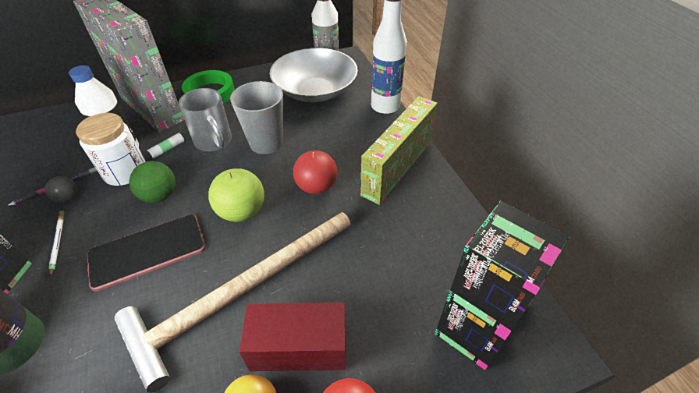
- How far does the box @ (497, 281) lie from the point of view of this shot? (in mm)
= 378
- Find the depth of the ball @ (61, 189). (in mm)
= 649
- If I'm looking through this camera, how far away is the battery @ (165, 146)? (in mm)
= 746
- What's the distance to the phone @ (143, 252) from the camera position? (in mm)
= 600
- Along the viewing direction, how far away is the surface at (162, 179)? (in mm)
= 638
